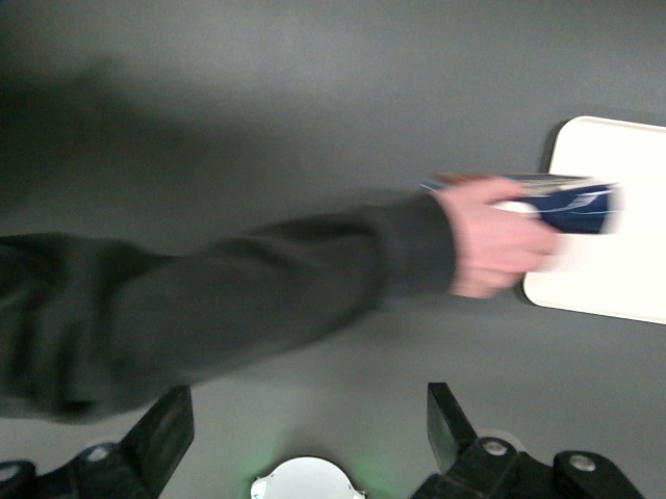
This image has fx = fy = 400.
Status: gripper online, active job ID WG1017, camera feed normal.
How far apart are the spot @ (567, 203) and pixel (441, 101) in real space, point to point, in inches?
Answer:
6.2 in
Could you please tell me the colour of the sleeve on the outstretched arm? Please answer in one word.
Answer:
Black
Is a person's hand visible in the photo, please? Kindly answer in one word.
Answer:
Yes
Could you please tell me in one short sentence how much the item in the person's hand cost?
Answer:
I can't tell its price from the photo.
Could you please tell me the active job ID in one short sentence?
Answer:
The active job ID is WG1017.
